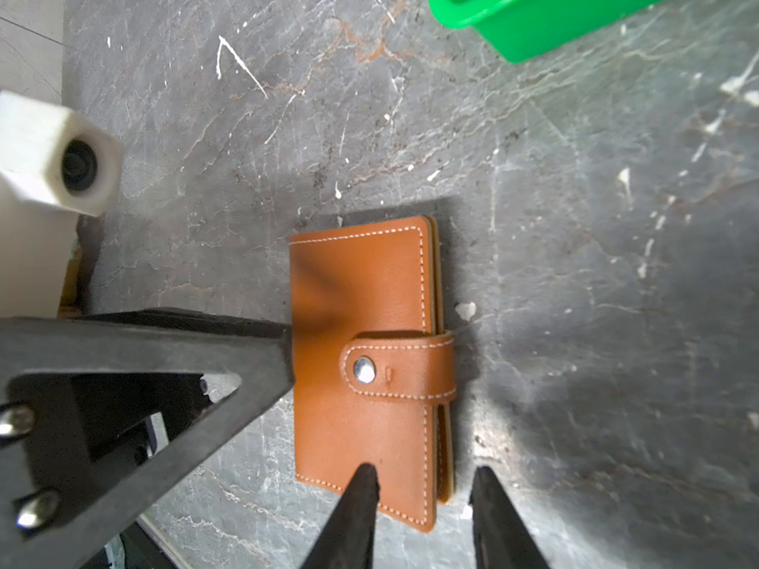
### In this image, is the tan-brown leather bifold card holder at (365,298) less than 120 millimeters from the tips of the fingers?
Yes.

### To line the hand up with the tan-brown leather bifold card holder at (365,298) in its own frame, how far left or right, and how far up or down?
Left: 21 millimeters and up: 25 millimeters.

